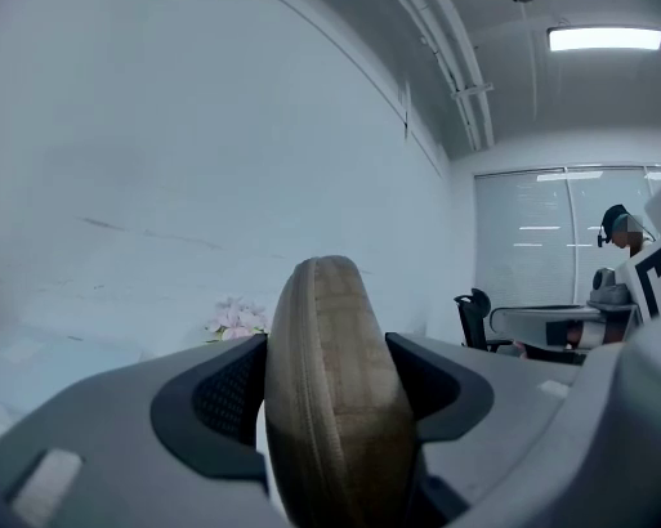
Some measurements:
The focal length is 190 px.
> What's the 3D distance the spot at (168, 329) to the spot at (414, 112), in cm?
About 193.6 centimetres.
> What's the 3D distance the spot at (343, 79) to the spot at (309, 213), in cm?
About 68.2 centimetres.
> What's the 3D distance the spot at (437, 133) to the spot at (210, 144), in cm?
About 223.5 centimetres.
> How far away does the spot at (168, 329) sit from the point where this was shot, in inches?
14.2 inches from the camera.
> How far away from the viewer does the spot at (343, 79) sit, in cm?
It's about 66.0 centimetres away.
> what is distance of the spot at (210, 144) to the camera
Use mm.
I'd estimate 378 millimetres.
